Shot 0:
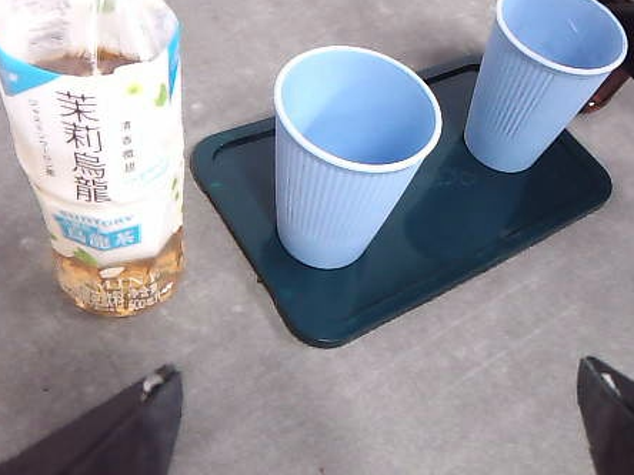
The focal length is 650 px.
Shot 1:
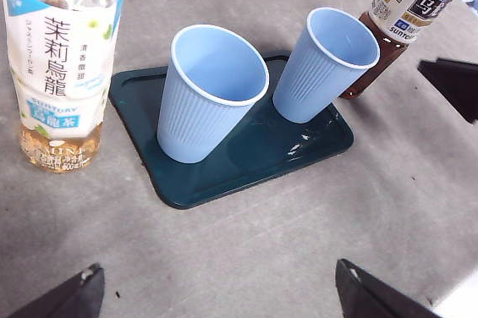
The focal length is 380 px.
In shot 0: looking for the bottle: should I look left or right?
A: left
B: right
A
